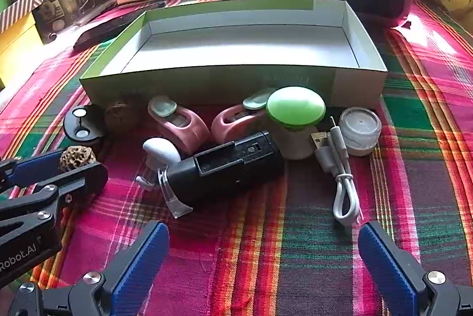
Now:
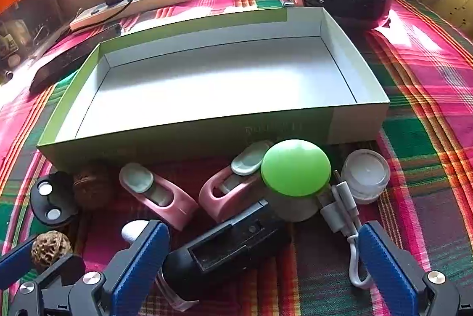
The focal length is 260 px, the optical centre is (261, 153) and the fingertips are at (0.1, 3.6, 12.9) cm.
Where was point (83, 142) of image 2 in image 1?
[121, 77]
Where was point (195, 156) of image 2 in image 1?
[215, 102]
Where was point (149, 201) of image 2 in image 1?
[169, 123]
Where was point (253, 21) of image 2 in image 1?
[283, 7]
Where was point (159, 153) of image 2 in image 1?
[184, 95]
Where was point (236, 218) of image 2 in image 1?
[239, 140]
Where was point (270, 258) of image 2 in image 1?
[262, 185]
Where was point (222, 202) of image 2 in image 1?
[230, 126]
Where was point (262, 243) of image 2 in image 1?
[257, 162]
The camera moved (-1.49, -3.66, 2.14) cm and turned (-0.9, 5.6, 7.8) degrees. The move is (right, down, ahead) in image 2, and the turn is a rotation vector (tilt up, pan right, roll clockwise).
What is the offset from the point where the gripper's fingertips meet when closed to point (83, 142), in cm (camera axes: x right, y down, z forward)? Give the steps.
Match in image 1: (121, 77)
Lens distortion: too large to triangulate
Depth by eye ≈ 13.5 cm
Right of the camera ≈ -11.2 cm
Down from the camera ≈ -0.7 cm
Offset = (right, down, depth) - fingertips = (-11.2, -0.7, 13.5) - (0.1, 3.6, 12.9) = (-11.3, -4.3, 0.6) cm
Would closing now pinch that exact spot? no
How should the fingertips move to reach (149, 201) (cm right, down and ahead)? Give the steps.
Match in image 1: (169, 123)
Lens distortion: too large to triangulate
Depth by eye ≈ 12.4 cm
Right of the camera ≈ -5.8 cm
Down from the camera ≈ 2.5 cm
Offset = (right, down, depth) - fingertips = (-5.8, 2.5, 12.4) - (0.1, 3.6, 12.9) = (-5.9, -1.1, -0.5) cm
Would closing now pinch that exact spot? no
